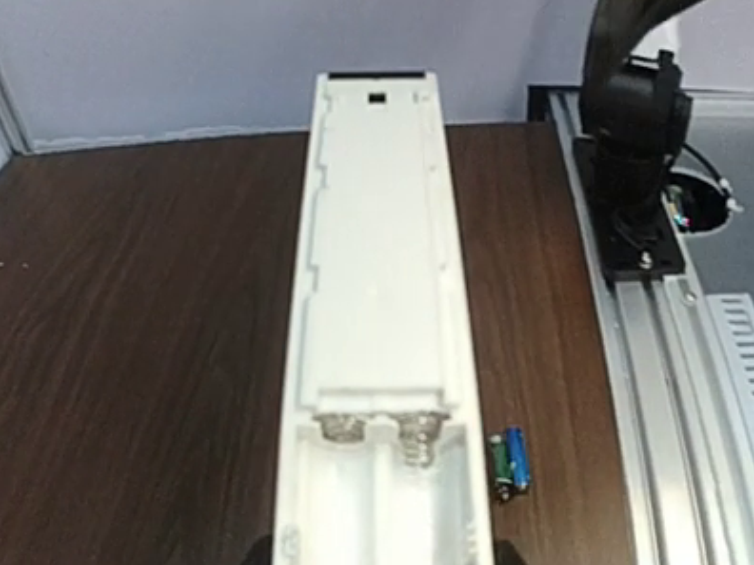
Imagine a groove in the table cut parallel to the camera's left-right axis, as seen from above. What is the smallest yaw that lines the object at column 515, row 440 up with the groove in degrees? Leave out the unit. 88
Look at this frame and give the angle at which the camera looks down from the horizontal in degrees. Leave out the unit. 44
